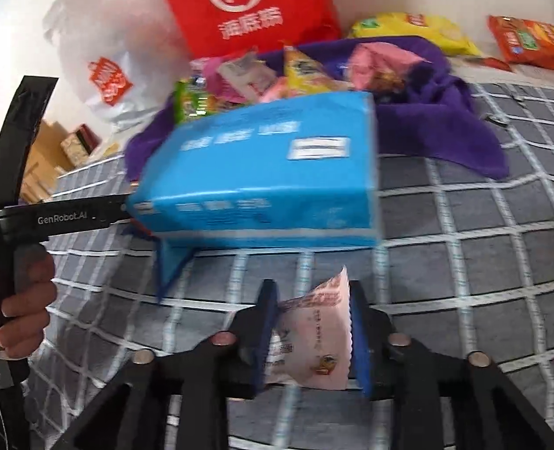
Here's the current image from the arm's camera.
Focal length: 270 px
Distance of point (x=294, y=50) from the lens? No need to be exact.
0.19 m
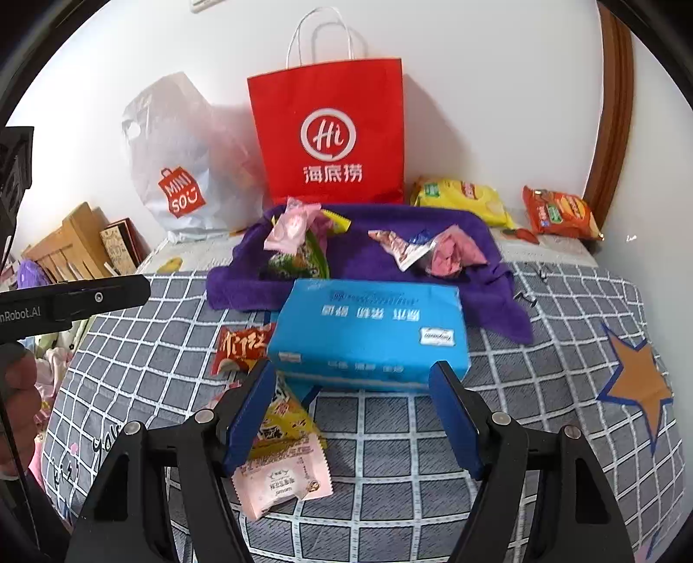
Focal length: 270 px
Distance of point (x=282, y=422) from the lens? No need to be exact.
0.18 m
